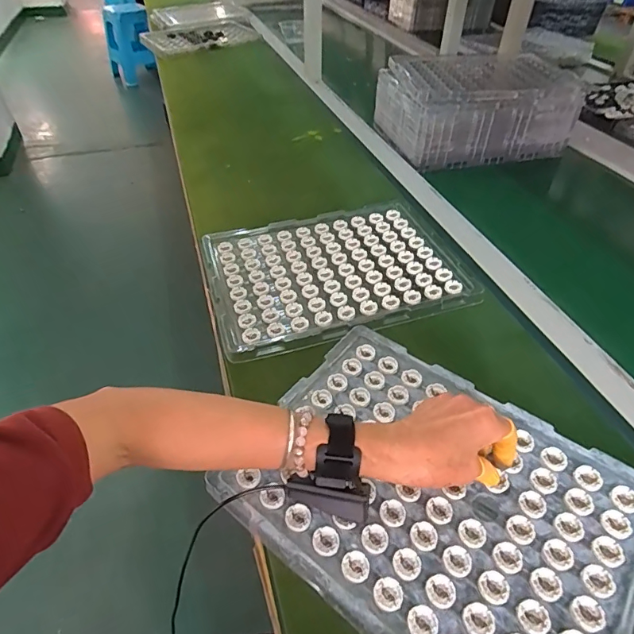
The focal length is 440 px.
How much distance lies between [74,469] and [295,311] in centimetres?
34.1

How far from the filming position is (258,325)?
22.36 inches

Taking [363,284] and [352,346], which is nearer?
[352,346]

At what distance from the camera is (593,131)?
1.042m

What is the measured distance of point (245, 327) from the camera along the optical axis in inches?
22.17

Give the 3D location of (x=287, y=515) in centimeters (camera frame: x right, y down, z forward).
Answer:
(-2.7, 17.7, 39.6)

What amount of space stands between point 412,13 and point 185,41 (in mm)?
861

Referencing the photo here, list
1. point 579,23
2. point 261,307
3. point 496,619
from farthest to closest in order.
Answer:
point 579,23
point 261,307
point 496,619

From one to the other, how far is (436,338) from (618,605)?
0.305 metres

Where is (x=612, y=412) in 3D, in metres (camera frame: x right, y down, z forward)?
(0.325, 0.105, 0.487)

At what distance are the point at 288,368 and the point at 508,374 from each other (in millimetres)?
266

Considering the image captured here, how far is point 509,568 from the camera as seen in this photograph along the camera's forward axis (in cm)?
36.1

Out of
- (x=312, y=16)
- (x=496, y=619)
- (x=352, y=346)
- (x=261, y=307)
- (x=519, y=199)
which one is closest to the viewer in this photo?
(x=496, y=619)

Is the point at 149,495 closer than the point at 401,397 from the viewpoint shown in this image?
No

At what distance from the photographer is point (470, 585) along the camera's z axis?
353 mm

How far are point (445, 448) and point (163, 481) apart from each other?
0.945 metres

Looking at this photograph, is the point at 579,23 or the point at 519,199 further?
the point at 579,23

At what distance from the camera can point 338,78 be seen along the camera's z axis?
1.330 m

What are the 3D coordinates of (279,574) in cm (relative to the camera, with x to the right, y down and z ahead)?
(-3.2, 21.9, 37.6)

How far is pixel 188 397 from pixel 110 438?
6.4 centimetres

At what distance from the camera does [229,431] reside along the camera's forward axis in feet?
1.135

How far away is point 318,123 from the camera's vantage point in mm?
1040

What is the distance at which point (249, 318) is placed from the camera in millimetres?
576
